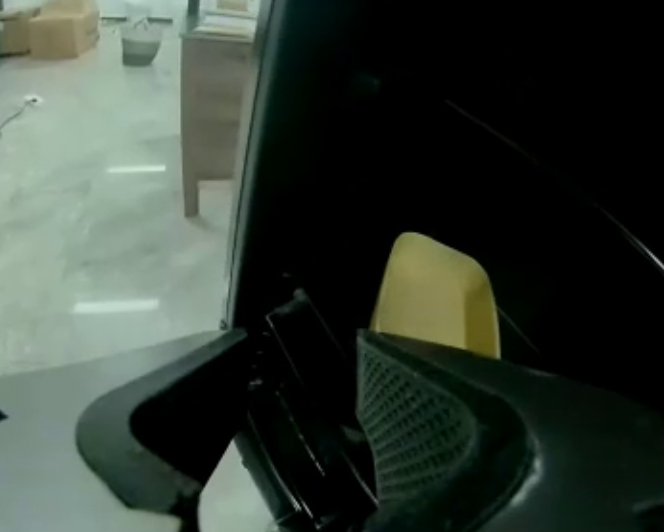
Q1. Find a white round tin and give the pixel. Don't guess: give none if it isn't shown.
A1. none

